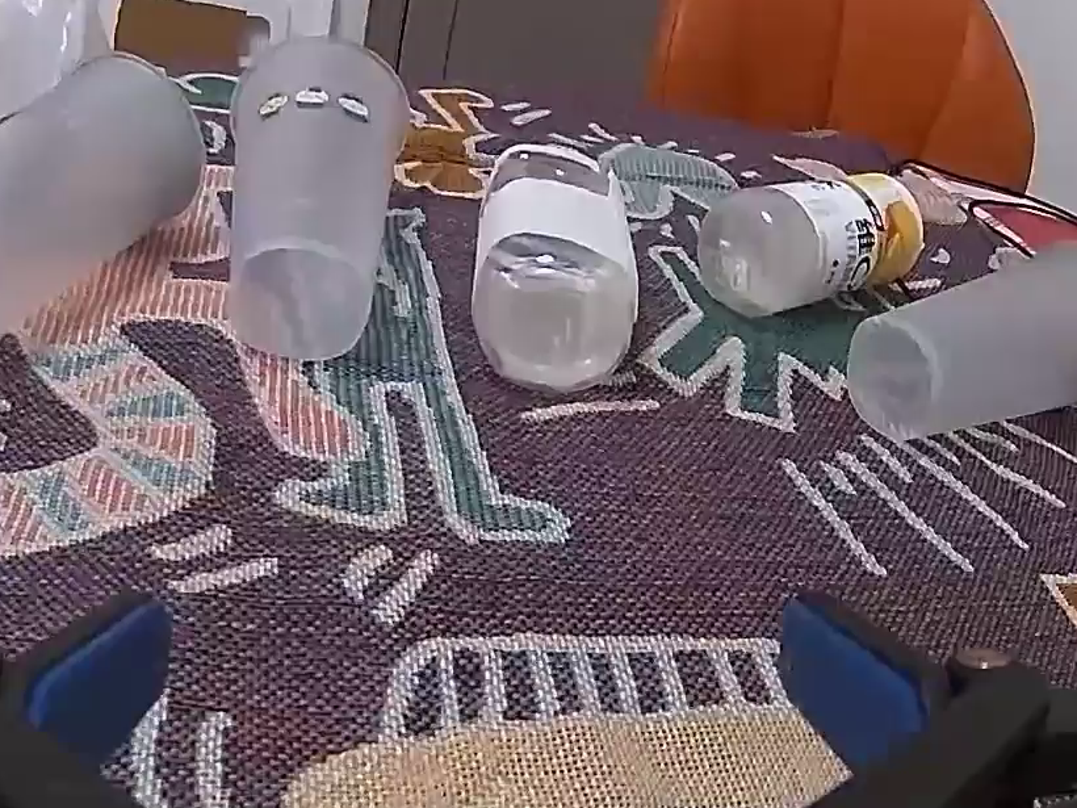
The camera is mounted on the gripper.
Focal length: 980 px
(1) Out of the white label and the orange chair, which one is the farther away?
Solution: the orange chair
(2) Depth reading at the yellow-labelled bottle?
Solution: 0.443 metres
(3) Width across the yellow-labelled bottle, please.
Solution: 0.060 metres
